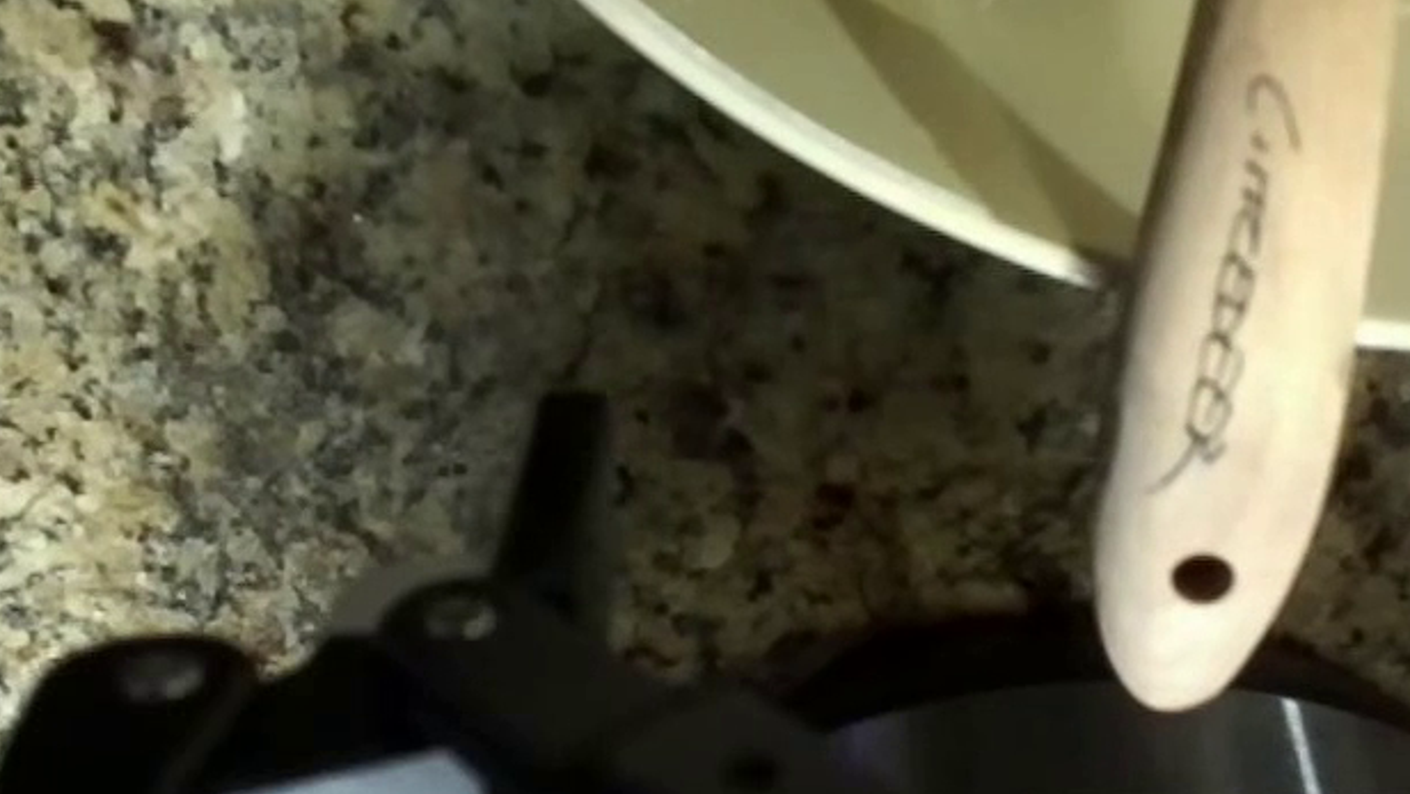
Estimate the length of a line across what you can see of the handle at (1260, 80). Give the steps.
True span ≈ 1.8 cm
Edges: (1182, 69), (1386, 100)
Span in pixels = √((1386 − 1182)² + (100 − 69)²) = 206 px
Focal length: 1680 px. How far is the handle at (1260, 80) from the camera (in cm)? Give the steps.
Distance from the camera = focal length × true span ÷ span in pixels = 1680 × 1.8 ÷ 206 = 14.7 cm
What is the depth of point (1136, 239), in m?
0.179
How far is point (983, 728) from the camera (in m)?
0.298
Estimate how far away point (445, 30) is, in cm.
29.6
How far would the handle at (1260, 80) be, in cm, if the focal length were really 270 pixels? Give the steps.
Distance from the camera = focal length × true span ÷ span in pixels = 270 × 1.8 ÷ 206 = 2.4 cm
